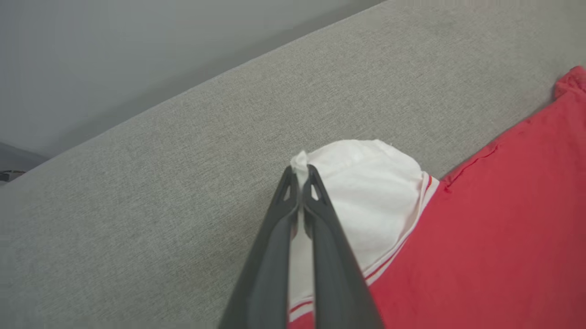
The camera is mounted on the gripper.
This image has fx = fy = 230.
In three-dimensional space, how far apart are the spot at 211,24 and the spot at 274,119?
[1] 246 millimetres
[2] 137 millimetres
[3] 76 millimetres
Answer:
[1] 246 millimetres
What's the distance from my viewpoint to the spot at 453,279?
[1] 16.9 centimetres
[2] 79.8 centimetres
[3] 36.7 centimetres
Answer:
[1] 16.9 centimetres
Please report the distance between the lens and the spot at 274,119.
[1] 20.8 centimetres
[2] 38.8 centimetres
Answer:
[1] 20.8 centimetres
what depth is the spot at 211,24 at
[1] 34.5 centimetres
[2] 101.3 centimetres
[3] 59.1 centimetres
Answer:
[1] 34.5 centimetres
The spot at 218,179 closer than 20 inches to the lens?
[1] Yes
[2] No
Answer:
[1] Yes
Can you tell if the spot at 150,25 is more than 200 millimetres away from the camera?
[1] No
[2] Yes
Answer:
[2] Yes
